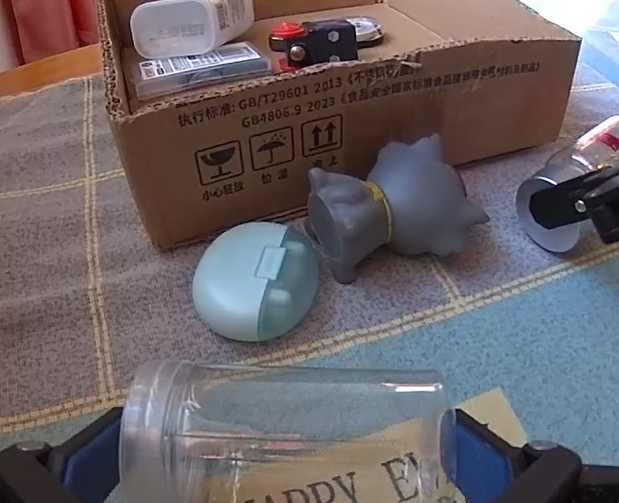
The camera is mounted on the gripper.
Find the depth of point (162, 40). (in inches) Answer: about 13.3in
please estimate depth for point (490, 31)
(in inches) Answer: about 13.1in
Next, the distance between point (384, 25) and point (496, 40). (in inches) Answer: about 7.9in
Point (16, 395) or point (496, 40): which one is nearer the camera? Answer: point (16, 395)
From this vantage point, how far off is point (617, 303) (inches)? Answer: about 9.0in
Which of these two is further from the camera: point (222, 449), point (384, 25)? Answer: point (384, 25)
